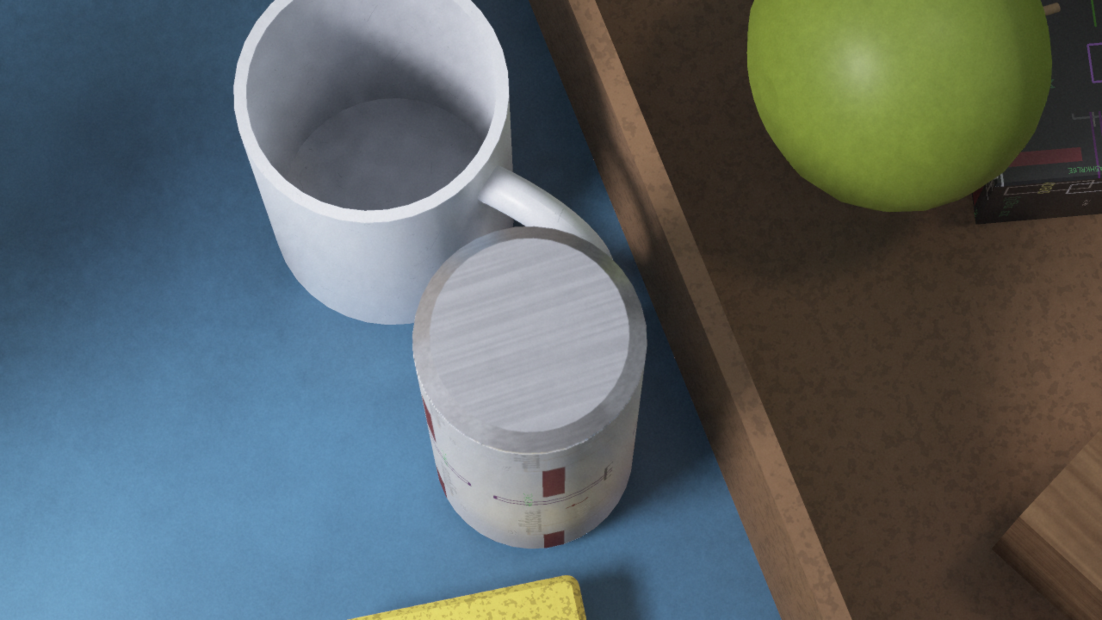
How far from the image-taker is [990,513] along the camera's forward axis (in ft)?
2.53

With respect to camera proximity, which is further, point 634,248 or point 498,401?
point 634,248

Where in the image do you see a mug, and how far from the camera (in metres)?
(382, 145), 0.797 metres

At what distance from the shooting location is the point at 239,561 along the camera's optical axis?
0.77 metres

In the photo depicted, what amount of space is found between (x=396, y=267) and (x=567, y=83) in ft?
0.30

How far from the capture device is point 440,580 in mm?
771

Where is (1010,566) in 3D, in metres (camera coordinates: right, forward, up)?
(0.122, 0.768, -0.068)

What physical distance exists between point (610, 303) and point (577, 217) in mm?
64

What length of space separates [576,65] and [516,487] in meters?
0.13

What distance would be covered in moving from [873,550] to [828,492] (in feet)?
0.06

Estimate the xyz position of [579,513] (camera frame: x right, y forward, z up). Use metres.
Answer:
(0.007, 0.734, -0.052)

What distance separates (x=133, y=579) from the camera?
77.1cm

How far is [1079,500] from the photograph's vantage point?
2.376 feet

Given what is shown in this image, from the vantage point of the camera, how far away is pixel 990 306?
78.6cm

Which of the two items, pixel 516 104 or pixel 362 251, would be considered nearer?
pixel 362 251

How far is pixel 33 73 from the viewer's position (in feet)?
2.65

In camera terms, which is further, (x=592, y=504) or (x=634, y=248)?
(x=634, y=248)

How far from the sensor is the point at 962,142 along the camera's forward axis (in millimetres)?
707
